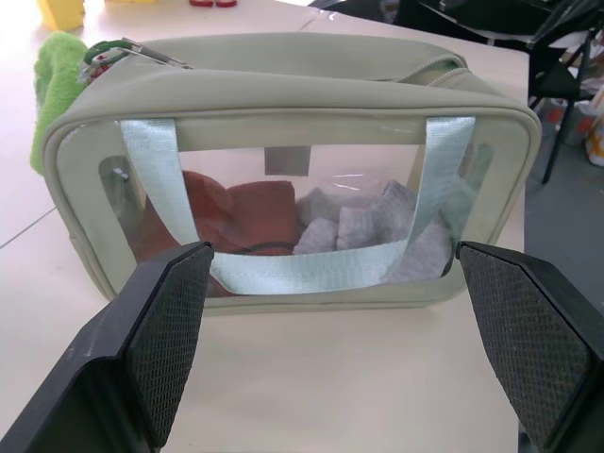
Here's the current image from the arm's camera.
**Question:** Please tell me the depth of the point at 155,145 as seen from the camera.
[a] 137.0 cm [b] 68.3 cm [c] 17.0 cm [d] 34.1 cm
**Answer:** c

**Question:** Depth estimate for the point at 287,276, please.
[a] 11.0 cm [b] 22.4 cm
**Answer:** b

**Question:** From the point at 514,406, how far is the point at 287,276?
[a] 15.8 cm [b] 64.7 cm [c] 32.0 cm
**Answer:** a

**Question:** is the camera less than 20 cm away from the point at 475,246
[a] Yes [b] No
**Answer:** a

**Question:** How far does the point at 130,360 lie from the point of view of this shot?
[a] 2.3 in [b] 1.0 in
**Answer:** a

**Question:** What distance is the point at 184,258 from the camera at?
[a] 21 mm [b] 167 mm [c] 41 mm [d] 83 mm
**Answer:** d

